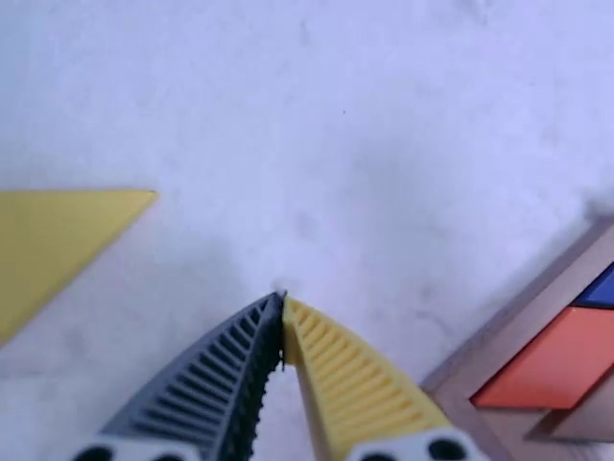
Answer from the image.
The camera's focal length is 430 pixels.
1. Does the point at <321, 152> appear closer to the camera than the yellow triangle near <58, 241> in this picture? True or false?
False
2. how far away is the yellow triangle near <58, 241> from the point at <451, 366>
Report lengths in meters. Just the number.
0.138
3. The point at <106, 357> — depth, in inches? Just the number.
5.5
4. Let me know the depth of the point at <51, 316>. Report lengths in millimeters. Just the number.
140
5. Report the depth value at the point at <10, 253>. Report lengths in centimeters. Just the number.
13.2
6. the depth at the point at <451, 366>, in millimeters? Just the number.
156
